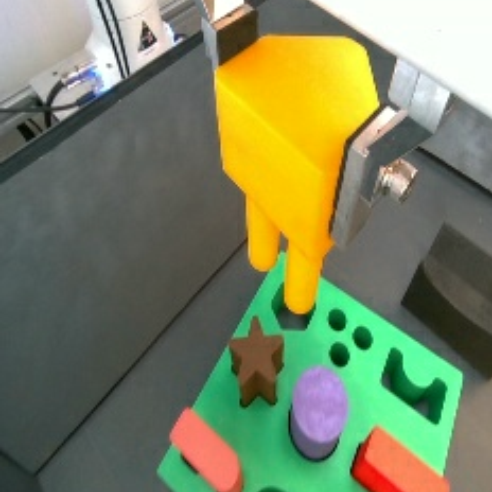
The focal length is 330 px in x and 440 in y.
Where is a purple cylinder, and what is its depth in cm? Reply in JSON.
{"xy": [319, 410], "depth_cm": 28.9}
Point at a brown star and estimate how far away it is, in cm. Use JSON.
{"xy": [257, 357], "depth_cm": 31.2}
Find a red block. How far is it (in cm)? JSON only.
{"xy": [382, 465], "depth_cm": 26.7}
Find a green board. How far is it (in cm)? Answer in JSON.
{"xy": [391, 380], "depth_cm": 38.7}
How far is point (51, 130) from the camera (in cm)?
35.0
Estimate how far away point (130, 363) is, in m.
0.41
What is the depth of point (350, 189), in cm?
11.2
